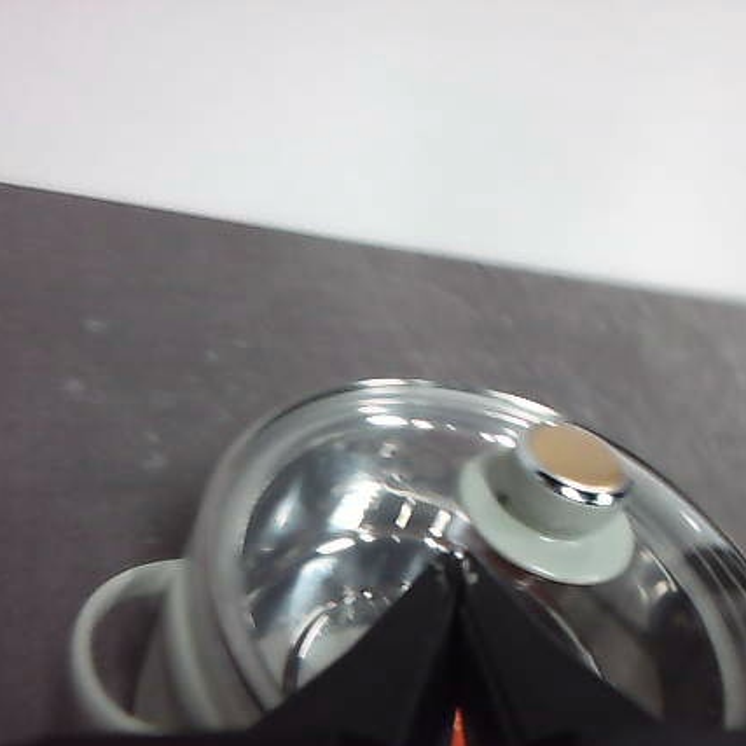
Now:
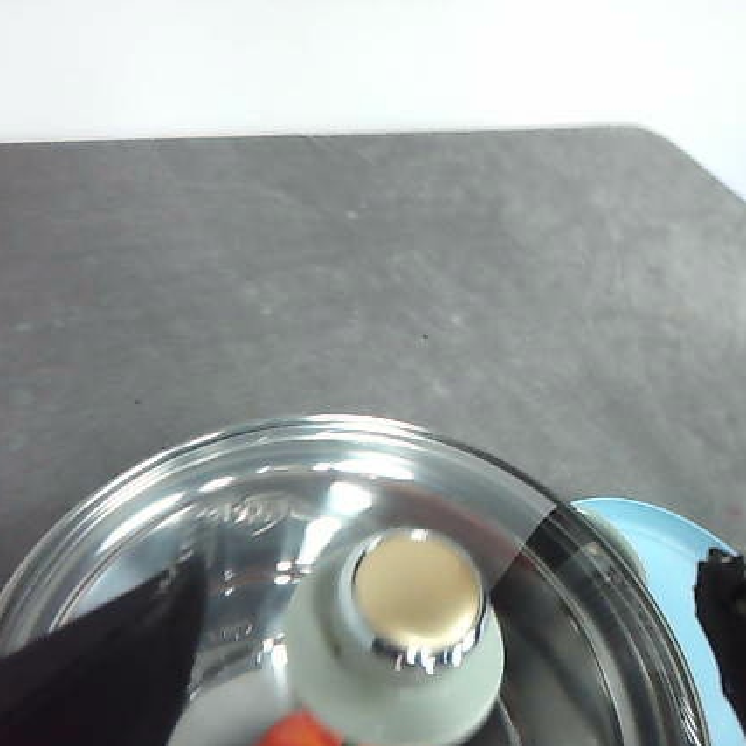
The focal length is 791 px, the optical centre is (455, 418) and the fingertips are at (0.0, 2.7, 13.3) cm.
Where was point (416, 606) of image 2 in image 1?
[573, 467]
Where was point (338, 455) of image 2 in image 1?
[493, 428]
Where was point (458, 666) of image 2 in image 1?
[598, 511]
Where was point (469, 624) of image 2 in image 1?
[609, 491]
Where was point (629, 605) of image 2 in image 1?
[735, 578]
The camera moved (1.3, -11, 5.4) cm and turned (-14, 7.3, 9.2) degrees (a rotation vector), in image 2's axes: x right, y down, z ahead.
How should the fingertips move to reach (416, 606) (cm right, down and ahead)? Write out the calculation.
In image 1: (573, 467)
Lens distortion: small
With the camera's turn undone = (573, 467) rotated by (14, -7.3, -9.2) degrees = (463, 261)
Parallax in y = 261 - 606 = -345 px
Pixels from centre = 261 - 418 = -157 px
Depth = (focal length × move down - pixels from centre × move ahead) / parallax = (791 × (-11) - (-157) × 5.4) / (-345) = (-8701 - (-847.8)) / (-345) = -7853.2 / (-345) = 22.8 cm
Right of the camera = (x - centre x) × depth / focal length = (416 - 455) × 22.8 / 791 = -1.1 cm
Down from the camera = (y - centre y) × depth / focal length = (606 - 418) × 22.8 / 791 = 5.4 cm
Offset = (right, down, depth) - fingertips = (-1.1, 5.4, 22.8) - (0.0, 2.7, 13.3) = (-1.1, 2.7, 9.5) cm
Between the fingers? no
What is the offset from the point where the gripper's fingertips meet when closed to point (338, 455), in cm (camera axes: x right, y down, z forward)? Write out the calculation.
In image 1: (493, 428)
Lens distortion: small
With the camera's turn undone = (493, 428) rotated by (14, -7.3, -9.2) degrees = (377, 234)
Parallax in y = 234 - 455 = -221 px
Pixels from centre = 234 - 418 = -184 px
Depth = (focal length × move down - pixels from centre × move ahead) / parallax = (791 × (-11) - (-184) × 5.4) / (-221) = (-8701 - (-993.6)) / (-221) = -7707.4 / (-221) = 34.9 cm
Right of the camera = (x - centre x) × depth / focal length = (338 - 455) × 34.9 / 791 = -5.2 cm
Down from the camera = (y - centre y) × depth / focal length = (455 - 418) × 34.9 / 791 = 1.6 cm
Offset = (right, down, depth) - fingertips = (-5.2, 1.6, 34.9) - (0.0, 2.7, 13.3) = (-5.2, -1.1, 21.6) cm
Between the fingers? no
